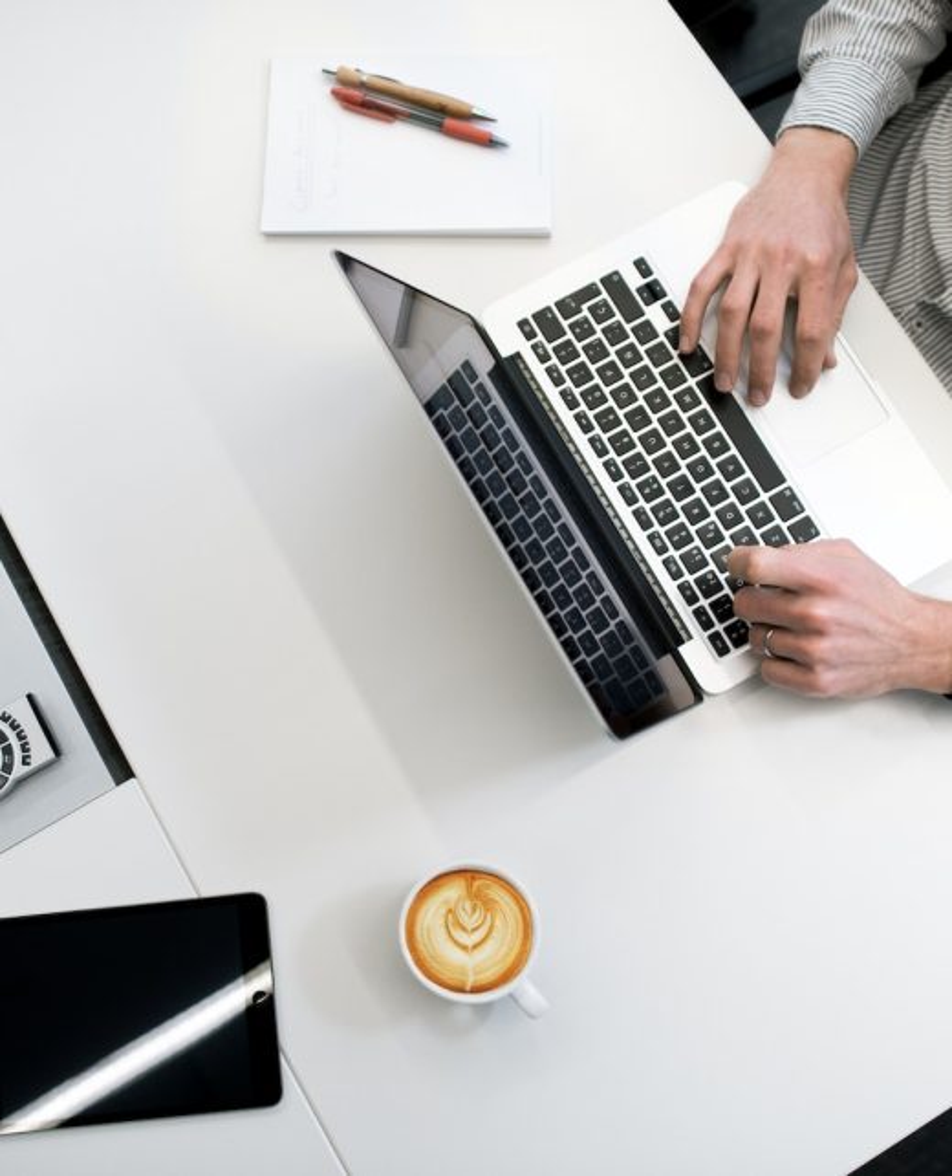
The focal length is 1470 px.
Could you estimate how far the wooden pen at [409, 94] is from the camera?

about 108.7 centimeters

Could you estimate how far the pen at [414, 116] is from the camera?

about 109.0 centimeters

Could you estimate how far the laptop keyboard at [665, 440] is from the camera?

about 101.5 centimeters

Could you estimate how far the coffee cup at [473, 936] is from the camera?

about 96.1 centimeters

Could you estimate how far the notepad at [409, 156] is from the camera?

about 108.8 centimeters

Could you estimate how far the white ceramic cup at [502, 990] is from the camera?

about 93.6 centimeters

